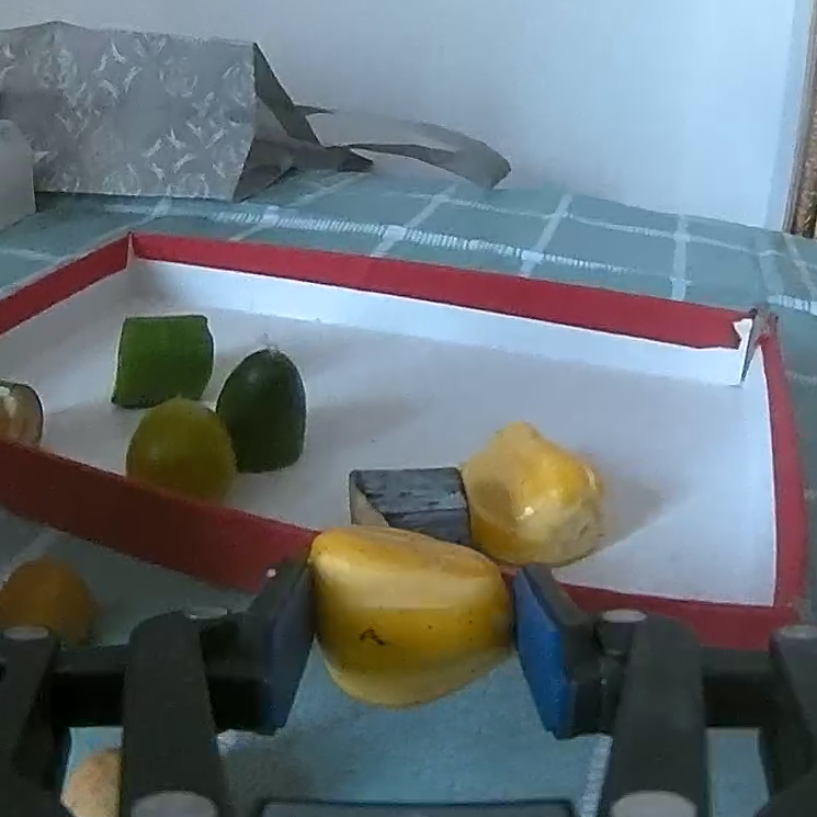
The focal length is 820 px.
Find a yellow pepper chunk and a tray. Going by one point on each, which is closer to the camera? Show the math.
Yellow pepper chunk: at (410, 612), depth ≈ 12.6 cm
Tray: at (416, 360), depth ≈ 35.8 cm
Depths: 12.6 < 35.8
Answer: yellow pepper chunk
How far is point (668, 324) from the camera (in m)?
0.348
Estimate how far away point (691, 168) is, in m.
0.761
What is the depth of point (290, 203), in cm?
58.1
